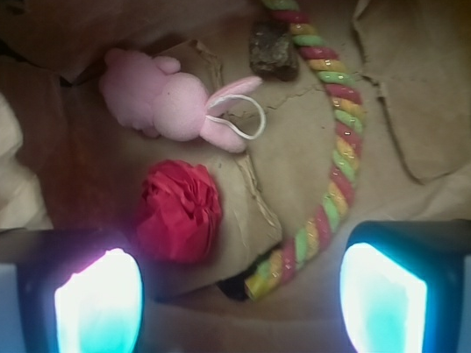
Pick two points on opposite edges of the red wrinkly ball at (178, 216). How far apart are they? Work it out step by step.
Real size ≈ 5.9 cm
Endpoints: (168, 261), (190, 164)
Size in the image = sqrt((190 - 168)^2 + (261 - 164)^2) = 99 px
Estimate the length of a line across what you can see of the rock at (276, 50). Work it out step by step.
Real size ≈ 2.8 cm
Endpoints: (249, 50), (294, 50)
Size in the image = 294 - 249 = 45 px
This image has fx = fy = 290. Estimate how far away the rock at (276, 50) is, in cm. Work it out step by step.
Depth = focal length * real size / size in the image = 290 * 2.8 / 45 = 18.0 cm
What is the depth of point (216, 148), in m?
0.199
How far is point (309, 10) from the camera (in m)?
0.209
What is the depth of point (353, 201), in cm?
19.9
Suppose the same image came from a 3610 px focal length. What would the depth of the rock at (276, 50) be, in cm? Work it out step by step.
Depth = focal length * real size / size in the image = 3610 * 2.8 / 45 = 224.6 cm
